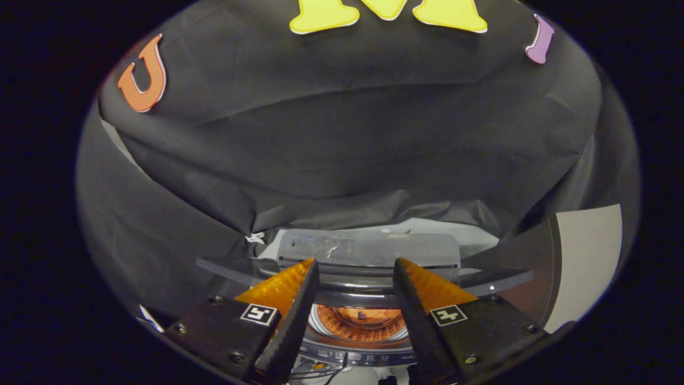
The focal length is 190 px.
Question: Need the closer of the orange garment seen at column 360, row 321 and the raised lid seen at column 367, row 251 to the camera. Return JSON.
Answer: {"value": "raised lid"}

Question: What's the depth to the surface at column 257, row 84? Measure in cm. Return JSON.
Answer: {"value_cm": 32.7}

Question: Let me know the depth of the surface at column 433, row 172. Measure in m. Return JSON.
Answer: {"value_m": 0.698}

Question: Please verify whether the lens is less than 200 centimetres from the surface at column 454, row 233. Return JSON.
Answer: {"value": true}

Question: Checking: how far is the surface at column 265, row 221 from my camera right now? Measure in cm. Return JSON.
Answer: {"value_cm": 104.7}

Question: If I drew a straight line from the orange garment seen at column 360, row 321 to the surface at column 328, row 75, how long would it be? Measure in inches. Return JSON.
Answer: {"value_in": 35.9}

